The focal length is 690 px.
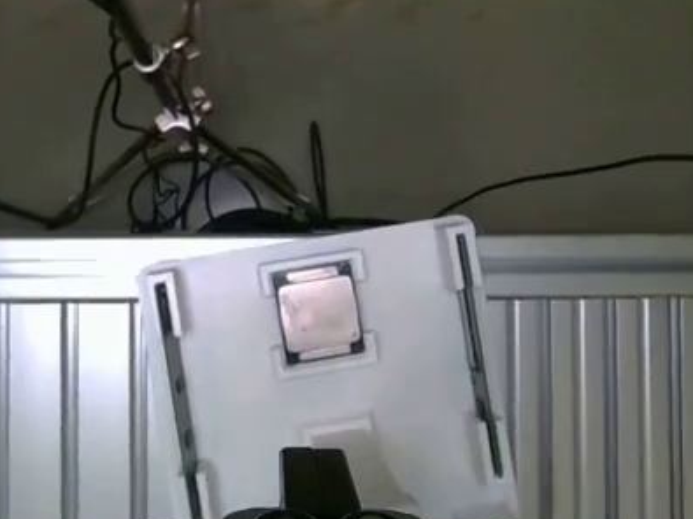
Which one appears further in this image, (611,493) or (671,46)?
(671,46)

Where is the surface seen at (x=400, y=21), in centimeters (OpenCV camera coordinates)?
(10.1, -44.7, 129.0)

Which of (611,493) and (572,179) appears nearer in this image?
(611,493)

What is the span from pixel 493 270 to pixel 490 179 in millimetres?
918

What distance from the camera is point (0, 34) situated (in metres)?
1.17

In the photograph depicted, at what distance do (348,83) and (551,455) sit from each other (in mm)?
953

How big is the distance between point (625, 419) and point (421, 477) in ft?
0.43

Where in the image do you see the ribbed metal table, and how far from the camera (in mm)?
[650, 449], 443 mm

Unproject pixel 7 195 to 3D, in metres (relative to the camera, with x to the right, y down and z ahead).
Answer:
(-0.604, -0.113, 1.166)

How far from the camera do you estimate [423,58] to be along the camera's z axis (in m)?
1.30

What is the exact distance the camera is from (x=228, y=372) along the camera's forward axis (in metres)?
0.39

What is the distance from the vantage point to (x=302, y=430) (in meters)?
0.40

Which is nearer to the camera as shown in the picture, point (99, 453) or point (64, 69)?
point (99, 453)

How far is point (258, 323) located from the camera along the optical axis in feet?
1.29

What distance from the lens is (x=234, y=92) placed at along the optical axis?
4.054ft

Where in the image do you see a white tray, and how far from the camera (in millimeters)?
[406, 390], 407 millimeters

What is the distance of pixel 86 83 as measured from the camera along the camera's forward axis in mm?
1193

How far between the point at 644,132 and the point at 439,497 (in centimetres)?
115.1

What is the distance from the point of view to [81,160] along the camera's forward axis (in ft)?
3.90
